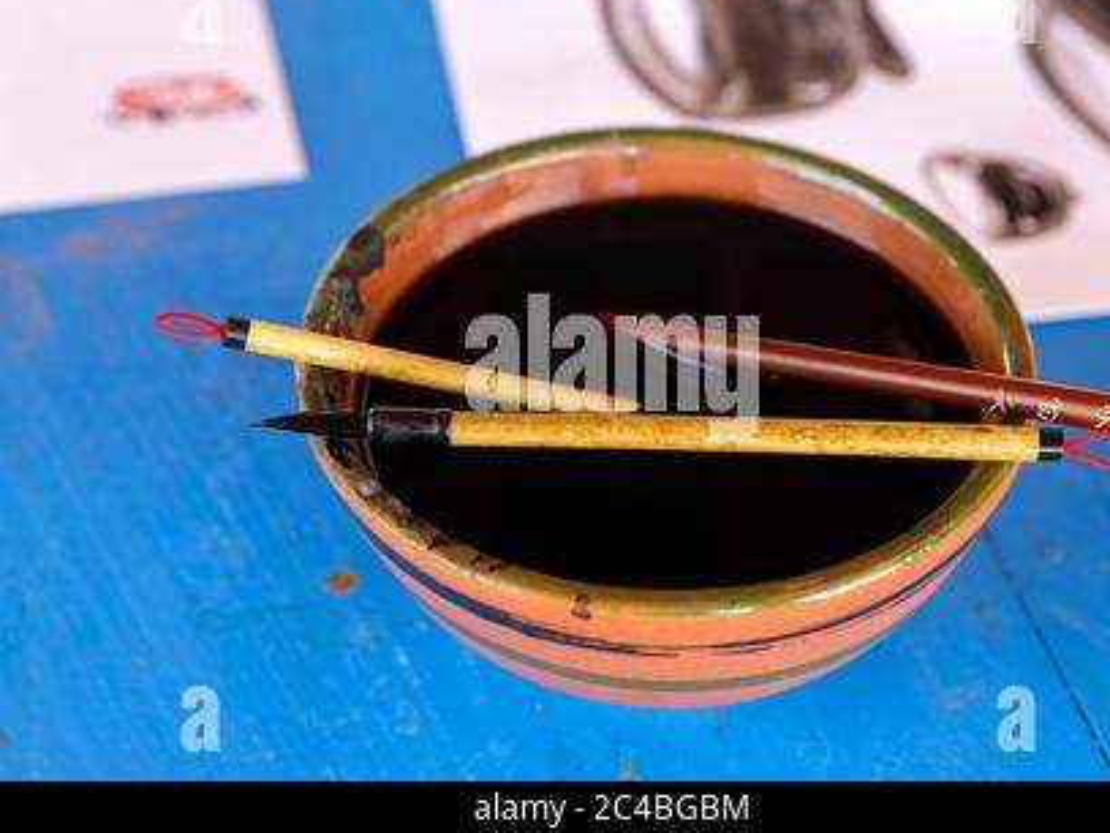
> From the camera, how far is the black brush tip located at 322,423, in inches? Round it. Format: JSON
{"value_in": 22}
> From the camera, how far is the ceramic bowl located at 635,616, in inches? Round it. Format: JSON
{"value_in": 21}
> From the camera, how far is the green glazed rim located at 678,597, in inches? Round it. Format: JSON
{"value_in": 21}
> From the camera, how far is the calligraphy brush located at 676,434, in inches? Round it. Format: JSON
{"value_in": 22}
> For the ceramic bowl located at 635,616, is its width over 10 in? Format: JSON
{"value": false}
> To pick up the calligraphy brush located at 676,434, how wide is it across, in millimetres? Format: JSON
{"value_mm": 9}
